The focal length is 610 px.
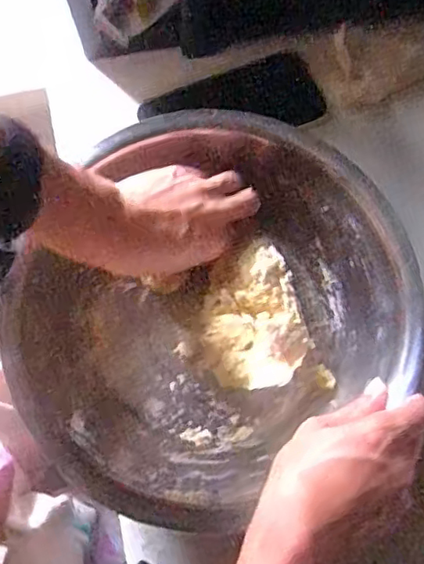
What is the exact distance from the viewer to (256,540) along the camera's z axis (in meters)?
0.313

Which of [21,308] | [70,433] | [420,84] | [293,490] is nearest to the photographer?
[293,490]

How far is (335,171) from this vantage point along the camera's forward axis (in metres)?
0.412

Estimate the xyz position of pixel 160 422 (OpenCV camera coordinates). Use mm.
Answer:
(-37, 102, 450)

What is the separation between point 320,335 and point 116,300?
15.8cm

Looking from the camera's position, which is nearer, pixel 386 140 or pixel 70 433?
pixel 70 433

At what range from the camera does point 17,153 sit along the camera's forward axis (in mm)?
317

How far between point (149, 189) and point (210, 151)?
0.063 meters

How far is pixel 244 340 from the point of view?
1.350ft

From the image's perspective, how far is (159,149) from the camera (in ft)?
1.378

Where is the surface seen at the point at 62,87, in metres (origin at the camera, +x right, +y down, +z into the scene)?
(-0.241, -0.314, 0.960)

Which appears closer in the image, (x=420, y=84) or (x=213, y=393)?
(x=213, y=393)

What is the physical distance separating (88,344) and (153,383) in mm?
57

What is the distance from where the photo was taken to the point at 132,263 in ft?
1.267

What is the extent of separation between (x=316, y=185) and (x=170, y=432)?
0.207 meters

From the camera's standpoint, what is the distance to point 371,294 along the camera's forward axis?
0.426m

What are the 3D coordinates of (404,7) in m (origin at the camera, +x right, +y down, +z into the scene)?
(0.167, -0.239, 0.510)

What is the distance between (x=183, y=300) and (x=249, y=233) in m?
0.072

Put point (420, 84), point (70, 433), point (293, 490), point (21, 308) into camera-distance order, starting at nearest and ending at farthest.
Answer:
point (293, 490) < point (70, 433) < point (21, 308) < point (420, 84)

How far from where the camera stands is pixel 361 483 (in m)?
0.324

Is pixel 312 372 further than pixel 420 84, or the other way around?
pixel 420 84

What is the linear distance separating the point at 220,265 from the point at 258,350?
85 mm

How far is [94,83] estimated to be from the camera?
0.957 meters
